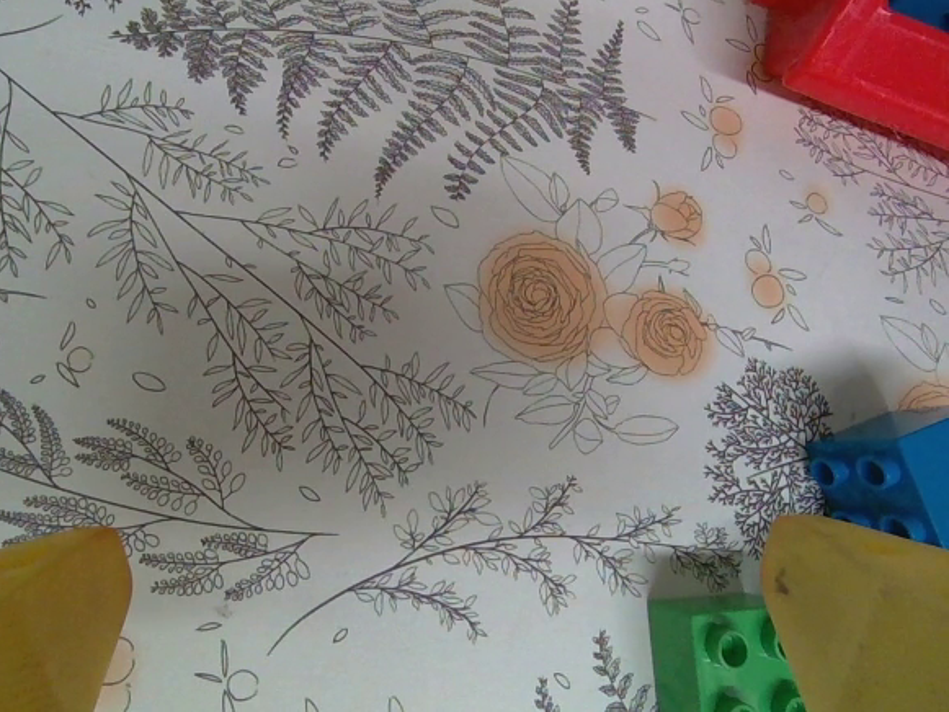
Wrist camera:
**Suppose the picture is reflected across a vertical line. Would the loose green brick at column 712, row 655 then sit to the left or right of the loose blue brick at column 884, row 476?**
Right

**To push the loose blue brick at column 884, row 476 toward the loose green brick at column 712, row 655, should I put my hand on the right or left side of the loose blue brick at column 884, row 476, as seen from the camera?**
Right

